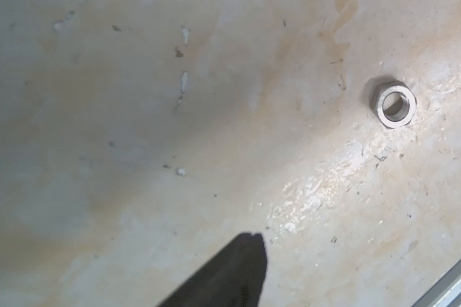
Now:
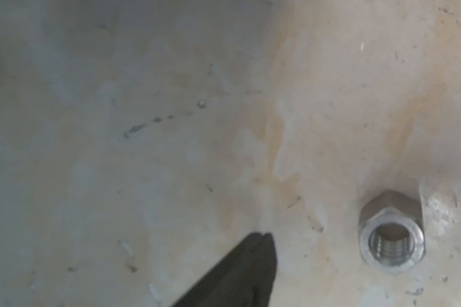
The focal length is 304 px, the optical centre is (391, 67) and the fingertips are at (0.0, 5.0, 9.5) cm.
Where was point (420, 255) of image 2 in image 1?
[398, 132]
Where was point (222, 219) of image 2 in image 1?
[280, 49]
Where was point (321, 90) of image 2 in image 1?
[388, 1]
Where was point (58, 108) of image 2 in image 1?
out of view
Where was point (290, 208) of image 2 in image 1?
[331, 64]
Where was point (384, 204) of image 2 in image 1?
[397, 84]
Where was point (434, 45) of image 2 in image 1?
[454, 12]
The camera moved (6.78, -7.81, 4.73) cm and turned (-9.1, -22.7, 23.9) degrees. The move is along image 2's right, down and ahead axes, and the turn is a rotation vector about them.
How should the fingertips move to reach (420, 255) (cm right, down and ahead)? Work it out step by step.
Same point in image 1: (398, 132)
Lens distortion: small
Corrected for the turn = (398, 132) rotated by (9.1, 22.7, -23.9) degrees = (540, 52)
Disparity in y = 52 - 255 = -203 px
Pixels from centre = 52 - 67 = -15 px
Depth = (focal length × move down - pixels from centre × move ahead) / disparity = (304 × (-7.81) - (-15) × 4.73) / (-203) = (-2374.24 - (-70.95)) / (-203) = -2303.29 / (-203) = 11.3 cm
Right of the camera ≈ 1.1 cm
Down from the camera ≈ 6.5 cm
Offset = (right, down, depth) - fingertips = (1.1, 6.5, 11.3) - (0.0, 5.0, 9.5) = (1.1, 1.5, 1.8) cm
Between the fingers? no
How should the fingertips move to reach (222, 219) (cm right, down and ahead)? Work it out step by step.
Same point in image 1: (280, 49)
Lens distortion: small
Corrected for the turn = (280, 49) rotated by (9.1, 22.7, -23.9) degrees = (394, 24)
Disparity in y = 24 - 219 = -195 px
Pixels from centre = 24 - 67 = -43 px
Depth = (focal length × move down - pixels from centre × move ahead) / disparity = (304 × (-7.81) - (-43) × 4.73) / (-195) = (-2374.24 - (-203.39)) / (-195) = -2170.85 / (-195) = 11.1 cm
Right of the camera ≈ -6.2 cm
Down from the camera ≈ 5.2 cm
Offset = (right, down, depth) - fingertips = (-6.2, 5.2, 11.1) - (0.0, 5.0, 9.5) = (-6.2, 0.2, 1.6) cm
Between the fingers? no
